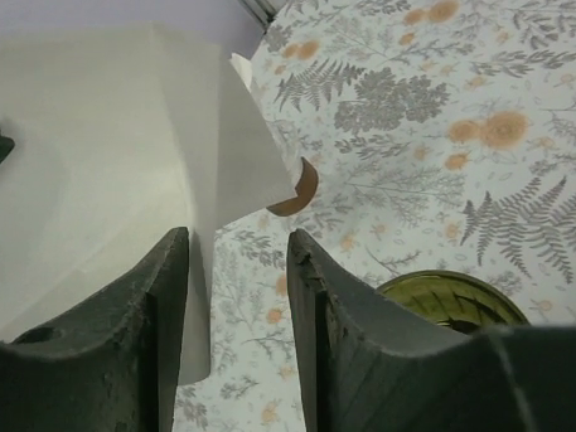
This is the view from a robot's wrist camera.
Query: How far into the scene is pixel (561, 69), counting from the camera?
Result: Looks like 51.8 centimeters.
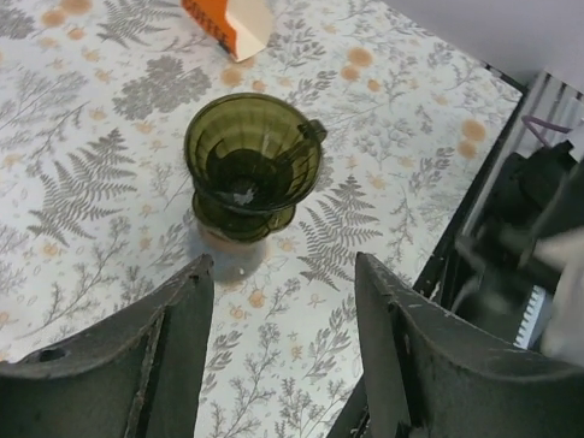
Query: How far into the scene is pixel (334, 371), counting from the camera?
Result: Looks like 50.6 centimeters.
